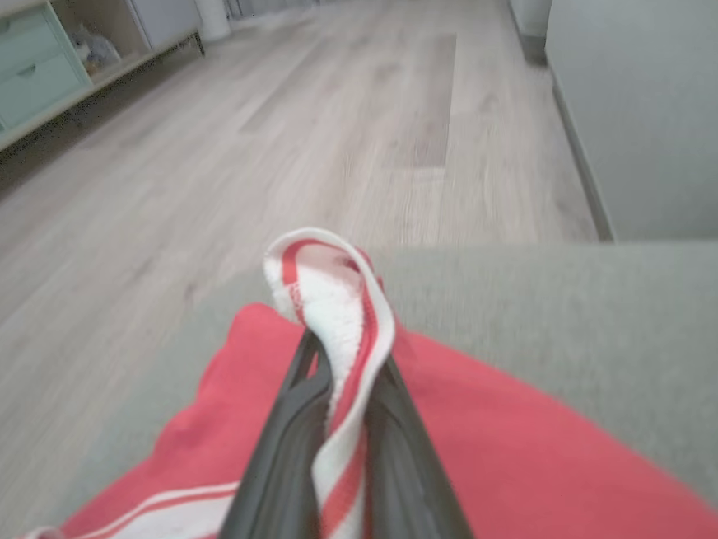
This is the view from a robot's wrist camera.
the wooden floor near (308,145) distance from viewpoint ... 1.26 m.
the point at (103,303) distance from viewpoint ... 0.84 m.
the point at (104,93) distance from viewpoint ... 2.19 m.
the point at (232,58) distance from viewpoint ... 2.23 m.
